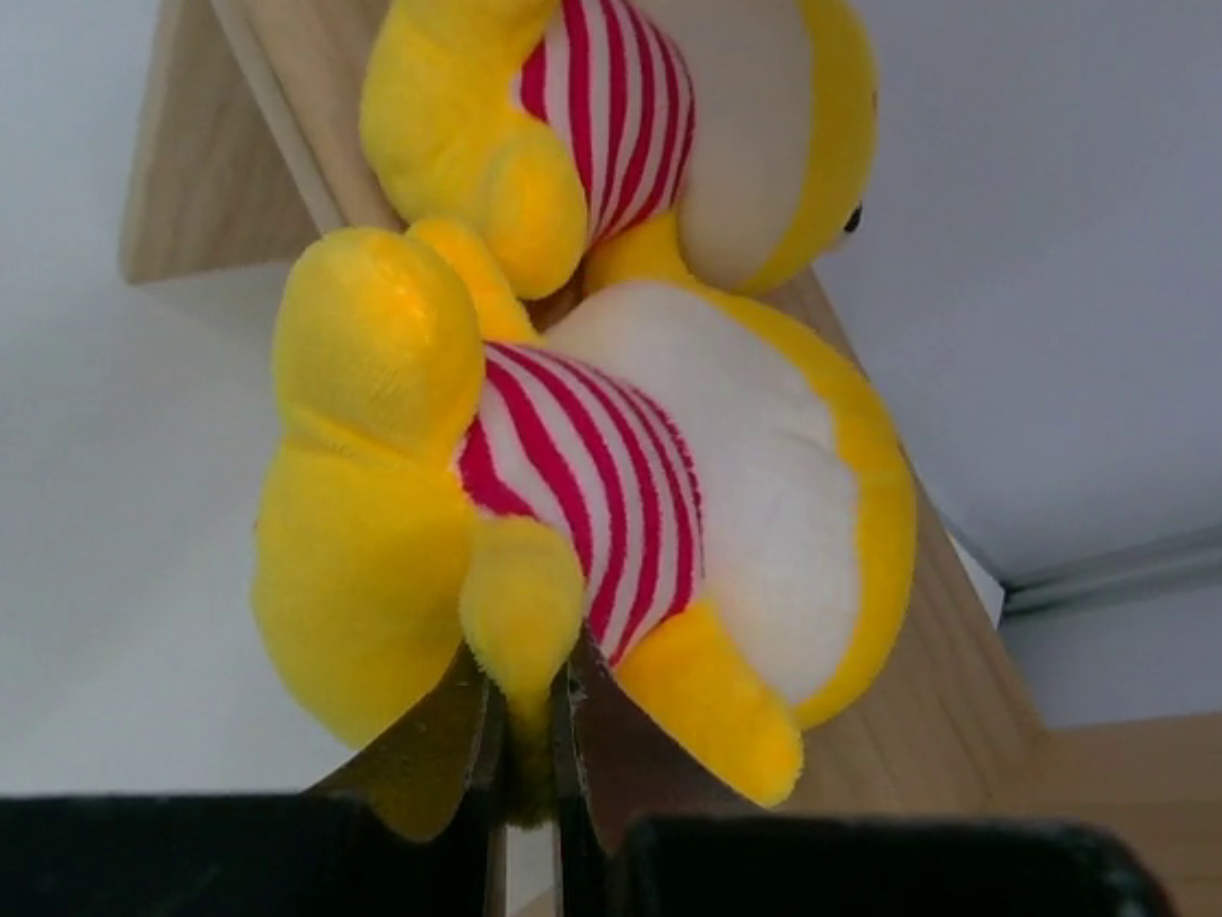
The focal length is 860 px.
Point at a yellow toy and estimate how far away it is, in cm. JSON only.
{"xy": [553, 114], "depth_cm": 22.8}
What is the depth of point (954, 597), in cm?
34.2
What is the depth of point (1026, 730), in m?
0.34
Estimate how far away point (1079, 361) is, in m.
0.59
